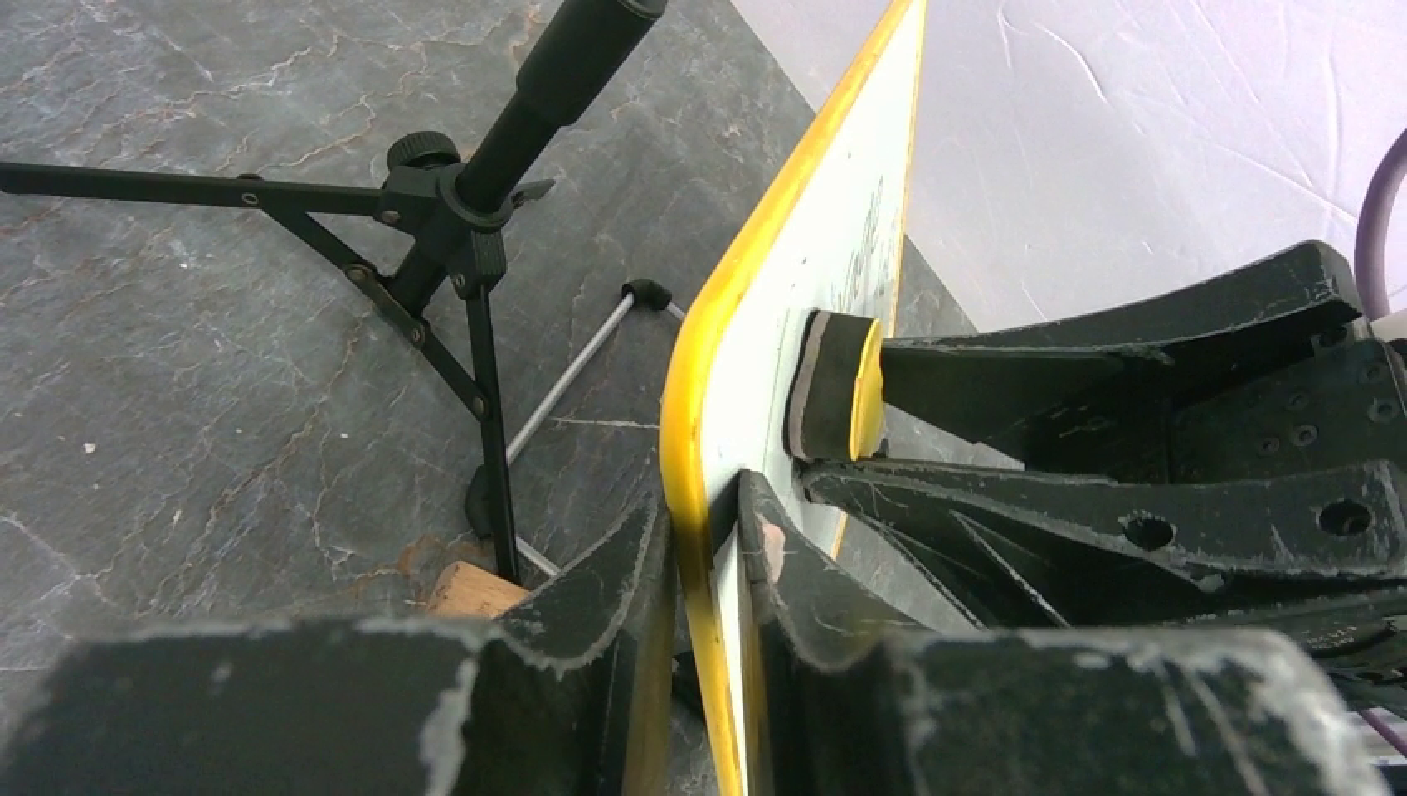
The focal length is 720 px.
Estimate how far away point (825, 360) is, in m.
0.18
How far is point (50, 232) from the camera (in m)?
0.20
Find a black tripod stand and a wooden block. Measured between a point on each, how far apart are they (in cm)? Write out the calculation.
Black tripod stand: at (447, 199), depth ≈ 20.5 cm
Wooden block: at (472, 592), depth ≈ 22.3 cm
Offset across the image ≈ 11.8 cm
Depth offset = 22.3 − 20.5 = 1.8 cm
Distance = √(offset across the image² + depth offset²) = √(11.8² + 1.8²) = 11.9 cm
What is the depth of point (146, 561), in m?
0.19
